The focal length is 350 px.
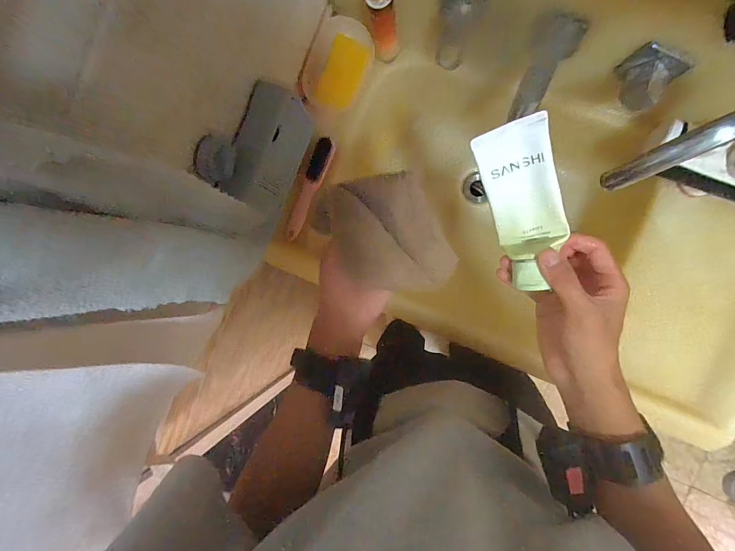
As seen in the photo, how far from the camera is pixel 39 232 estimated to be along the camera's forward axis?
0.194 meters

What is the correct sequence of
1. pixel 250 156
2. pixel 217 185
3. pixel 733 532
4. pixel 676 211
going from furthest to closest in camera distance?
1. pixel 733 532
2. pixel 676 211
3. pixel 250 156
4. pixel 217 185

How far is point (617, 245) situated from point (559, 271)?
0.381m

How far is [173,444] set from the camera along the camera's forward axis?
634 millimetres

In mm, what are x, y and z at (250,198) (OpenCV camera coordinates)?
(-169, -111, 504)

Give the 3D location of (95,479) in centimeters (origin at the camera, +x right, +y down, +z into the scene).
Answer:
(-25.5, 19.1, 32.9)

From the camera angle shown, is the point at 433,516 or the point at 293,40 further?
the point at 293,40

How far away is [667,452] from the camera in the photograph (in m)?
1.256

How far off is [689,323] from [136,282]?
2.393 feet

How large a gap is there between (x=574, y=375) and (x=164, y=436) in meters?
0.631

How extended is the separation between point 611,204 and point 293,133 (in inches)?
20.69

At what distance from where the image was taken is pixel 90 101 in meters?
0.277

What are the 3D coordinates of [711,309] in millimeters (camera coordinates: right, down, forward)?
(515, 51, 525)

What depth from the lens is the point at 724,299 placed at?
1.696 ft

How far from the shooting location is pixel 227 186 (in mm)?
461

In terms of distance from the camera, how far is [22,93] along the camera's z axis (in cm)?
21.9

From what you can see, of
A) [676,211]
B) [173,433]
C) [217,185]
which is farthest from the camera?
[173,433]

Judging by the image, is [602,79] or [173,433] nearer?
[602,79]

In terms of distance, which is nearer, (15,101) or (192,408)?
(15,101)

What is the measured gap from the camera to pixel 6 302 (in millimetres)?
187

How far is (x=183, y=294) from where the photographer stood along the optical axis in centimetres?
34.6

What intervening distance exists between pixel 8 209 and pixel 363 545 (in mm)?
286

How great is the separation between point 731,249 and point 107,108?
0.784 metres
